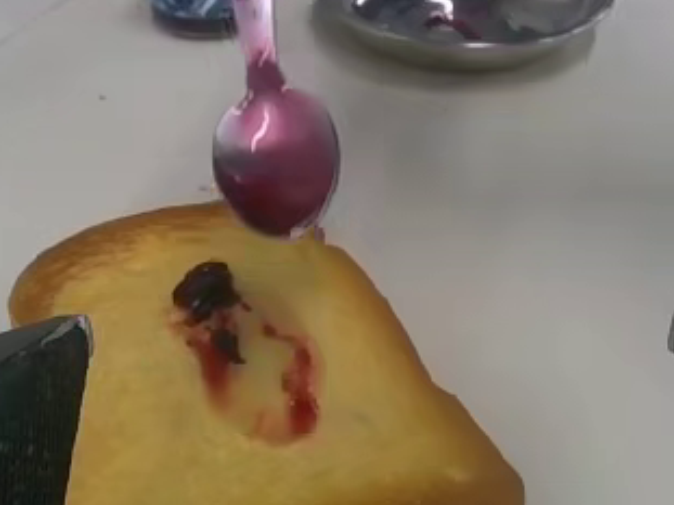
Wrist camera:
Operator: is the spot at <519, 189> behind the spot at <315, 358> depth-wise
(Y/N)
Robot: Y
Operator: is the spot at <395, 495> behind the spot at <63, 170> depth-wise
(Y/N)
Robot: N
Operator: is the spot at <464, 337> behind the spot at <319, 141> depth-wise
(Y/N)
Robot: Y
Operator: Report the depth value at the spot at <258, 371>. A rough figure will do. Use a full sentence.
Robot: The spot at <258, 371> is at a depth of 213 mm.
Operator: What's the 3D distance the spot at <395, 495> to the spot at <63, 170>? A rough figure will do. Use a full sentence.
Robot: Between the spot at <395, 495> and the spot at <63, 170>, the distance is 202 mm.
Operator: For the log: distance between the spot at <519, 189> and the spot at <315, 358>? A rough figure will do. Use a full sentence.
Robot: Going straight from the spot at <519, 189> to the spot at <315, 358> covers 132 mm.
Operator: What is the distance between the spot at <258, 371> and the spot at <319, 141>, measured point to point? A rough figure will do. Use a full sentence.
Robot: The estimated distance from the spot at <319, 141> to the spot at <258, 371> is 59 mm.
